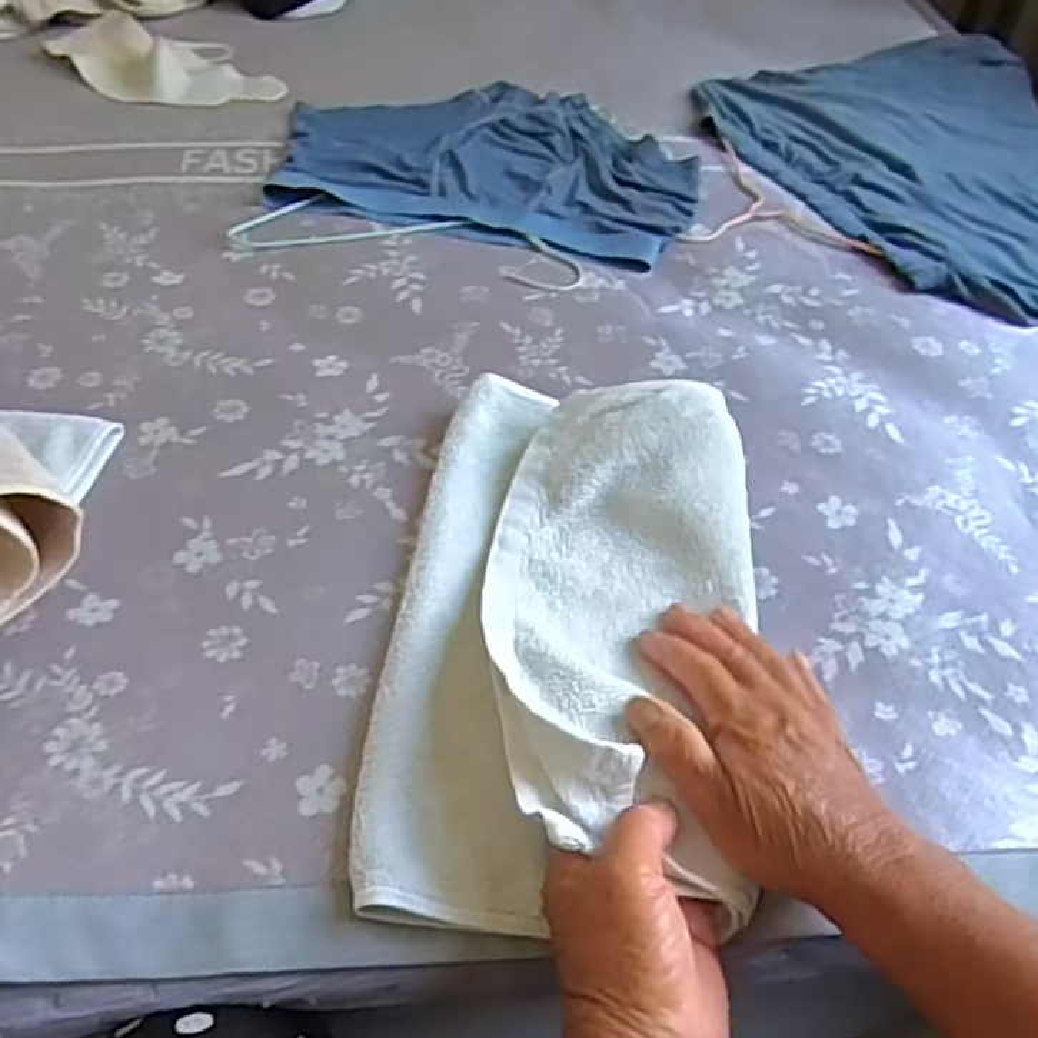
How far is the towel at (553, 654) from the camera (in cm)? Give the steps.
Edge pixels: (637, 382), (496, 933)
Real size ≈ 28.9 cm
Size in pixels = √((637 − 496)² + (933 − 382)²) = 569 px
Focal length ≈ 920 px
Depth = focal length × real size ÷ size in pixels = 920 × 28.9 ÷ 569 = 46.7 cm
